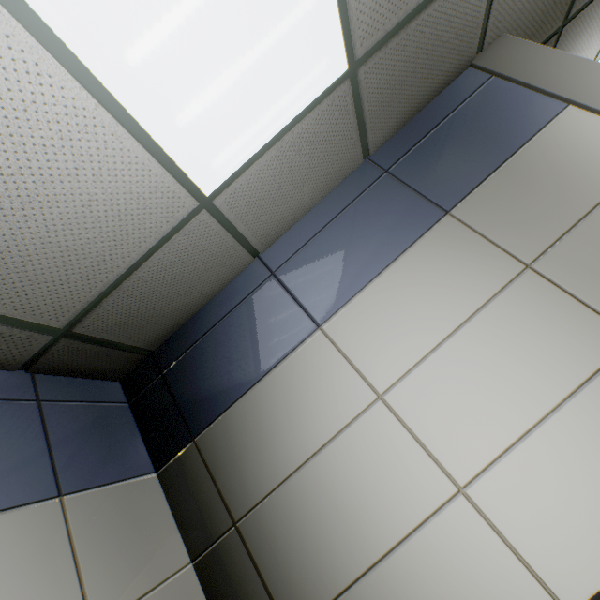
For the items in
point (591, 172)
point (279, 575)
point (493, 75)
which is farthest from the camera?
point (493, 75)

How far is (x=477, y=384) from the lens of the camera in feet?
4.66

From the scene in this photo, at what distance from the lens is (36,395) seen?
5.03 ft

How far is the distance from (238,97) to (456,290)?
4.56 feet

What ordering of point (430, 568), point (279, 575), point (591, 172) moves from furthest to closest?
point (591, 172), point (279, 575), point (430, 568)

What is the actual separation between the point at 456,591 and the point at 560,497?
1.85 feet

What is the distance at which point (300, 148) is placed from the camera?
165 cm

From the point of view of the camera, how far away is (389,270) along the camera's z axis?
1.74 m

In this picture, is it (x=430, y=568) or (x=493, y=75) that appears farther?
(x=493, y=75)

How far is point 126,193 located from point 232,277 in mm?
892

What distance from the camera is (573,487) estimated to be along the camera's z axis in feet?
3.94

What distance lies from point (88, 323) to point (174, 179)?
913 mm

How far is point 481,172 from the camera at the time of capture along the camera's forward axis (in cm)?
176

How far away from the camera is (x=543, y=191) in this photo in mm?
1615

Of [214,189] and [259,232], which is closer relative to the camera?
[214,189]

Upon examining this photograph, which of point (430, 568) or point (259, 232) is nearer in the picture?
point (430, 568)

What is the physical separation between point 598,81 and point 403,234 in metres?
1.37

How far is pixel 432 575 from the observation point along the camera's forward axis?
4.09 ft

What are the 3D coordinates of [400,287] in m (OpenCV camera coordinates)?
(0.57, -0.07, 1.69)

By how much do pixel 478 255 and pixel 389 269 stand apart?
0.46 metres

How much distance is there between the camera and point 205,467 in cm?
170

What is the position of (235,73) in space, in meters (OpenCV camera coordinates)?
(-0.26, -0.91, 1.20)

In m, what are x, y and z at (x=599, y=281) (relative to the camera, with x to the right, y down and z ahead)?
(1.40, -0.09, 1.40)
